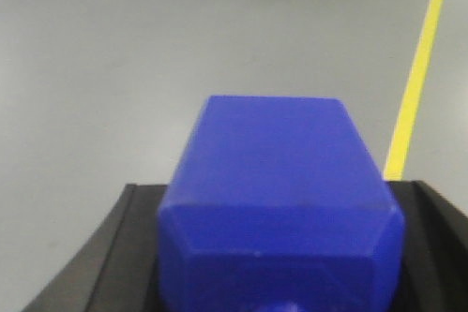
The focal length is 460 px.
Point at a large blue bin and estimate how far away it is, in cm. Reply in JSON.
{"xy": [281, 219], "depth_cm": 7.8}
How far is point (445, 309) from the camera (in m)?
0.076
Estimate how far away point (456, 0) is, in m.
2.302
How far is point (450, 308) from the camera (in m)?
0.077
